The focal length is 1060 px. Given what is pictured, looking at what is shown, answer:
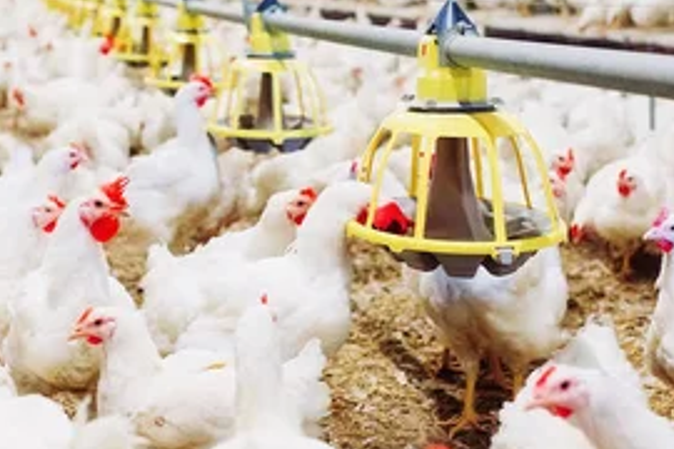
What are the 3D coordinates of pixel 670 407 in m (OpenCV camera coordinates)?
(1.16, 0.64, 3.65)

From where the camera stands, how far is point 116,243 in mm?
5673

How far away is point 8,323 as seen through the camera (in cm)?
361

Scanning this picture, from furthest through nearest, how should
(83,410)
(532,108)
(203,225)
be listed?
1. (532,108)
2. (203,225)
3. (83,410)

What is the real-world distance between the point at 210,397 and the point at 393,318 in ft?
6.78

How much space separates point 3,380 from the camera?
9.63 feet

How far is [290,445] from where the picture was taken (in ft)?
7.69

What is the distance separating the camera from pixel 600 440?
86.3 inches

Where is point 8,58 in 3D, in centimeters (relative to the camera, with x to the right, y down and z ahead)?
(-333, -168, 1072)

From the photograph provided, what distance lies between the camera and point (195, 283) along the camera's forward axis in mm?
3571

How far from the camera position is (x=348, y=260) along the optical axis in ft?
11.6

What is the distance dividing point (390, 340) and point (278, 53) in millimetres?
1287

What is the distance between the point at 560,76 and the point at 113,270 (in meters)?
3.80

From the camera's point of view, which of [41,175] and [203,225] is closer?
[41,175]

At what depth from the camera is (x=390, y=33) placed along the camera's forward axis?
2.82 meters

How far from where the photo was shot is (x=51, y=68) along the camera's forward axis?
9875 mm

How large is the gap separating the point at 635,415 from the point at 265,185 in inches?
137

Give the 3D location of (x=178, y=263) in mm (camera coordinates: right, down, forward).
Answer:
(-563, 137, 3761)

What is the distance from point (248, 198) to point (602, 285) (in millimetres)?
1873

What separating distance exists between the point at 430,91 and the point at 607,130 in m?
4.03

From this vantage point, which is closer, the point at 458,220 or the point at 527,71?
the point at 527,71

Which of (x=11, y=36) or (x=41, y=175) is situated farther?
(x=11, y=36)

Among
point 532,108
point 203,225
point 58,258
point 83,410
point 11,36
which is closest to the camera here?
point 83,410
